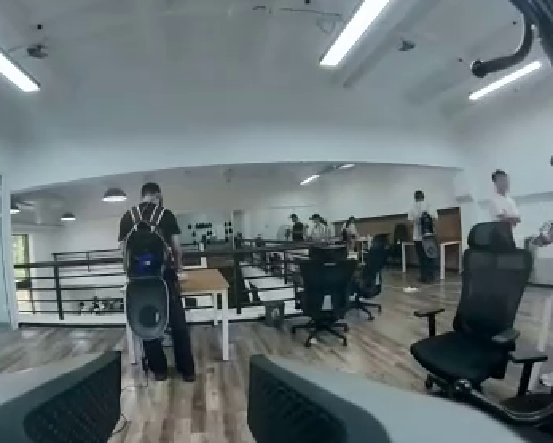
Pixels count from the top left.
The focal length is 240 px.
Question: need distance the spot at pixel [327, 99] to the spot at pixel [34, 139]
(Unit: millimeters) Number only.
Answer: 4329

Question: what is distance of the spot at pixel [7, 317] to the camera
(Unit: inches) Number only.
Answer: 70.2

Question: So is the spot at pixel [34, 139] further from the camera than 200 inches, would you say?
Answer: No.

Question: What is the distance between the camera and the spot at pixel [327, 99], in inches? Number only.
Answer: 141.4

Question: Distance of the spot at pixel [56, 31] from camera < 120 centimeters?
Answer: No.

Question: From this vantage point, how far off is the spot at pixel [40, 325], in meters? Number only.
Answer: 2.069

